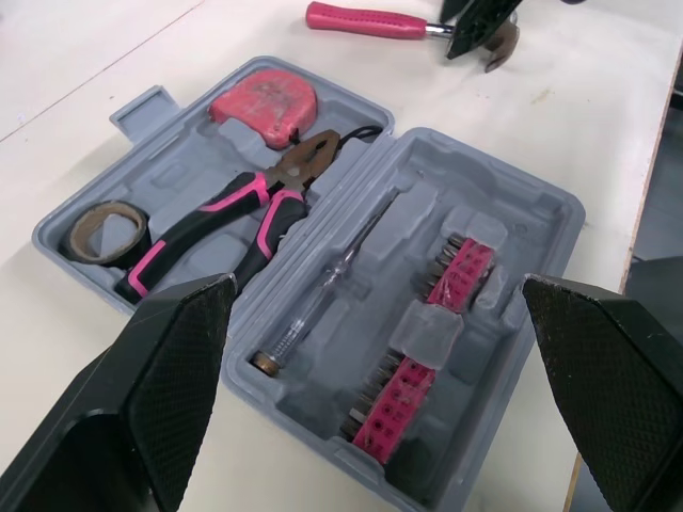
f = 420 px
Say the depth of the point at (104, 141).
I'd say 11.1 in.
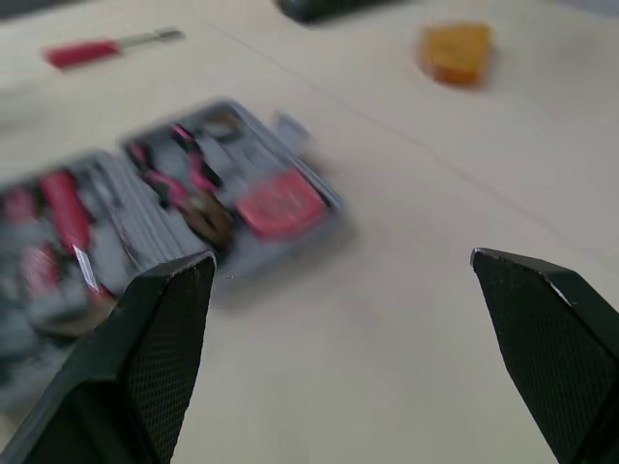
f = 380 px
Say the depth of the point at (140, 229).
I'd say 10.6 in.
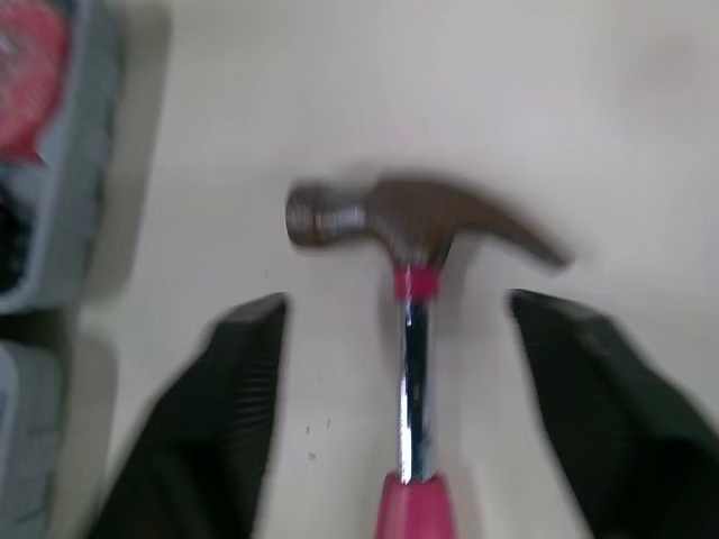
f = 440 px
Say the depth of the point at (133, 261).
I'd say 5.9 in.
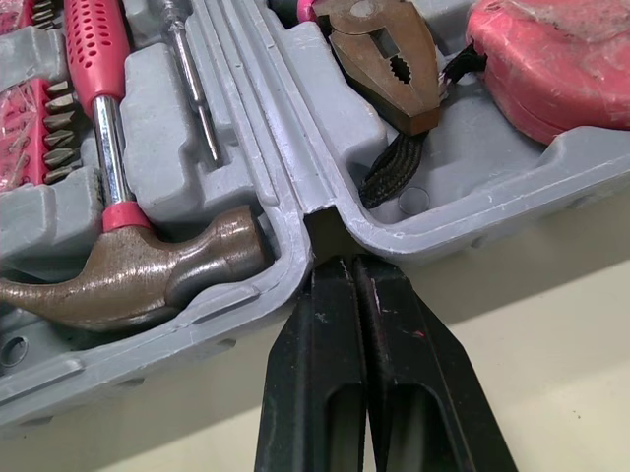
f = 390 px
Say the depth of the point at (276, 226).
I'd say 3.6 in.
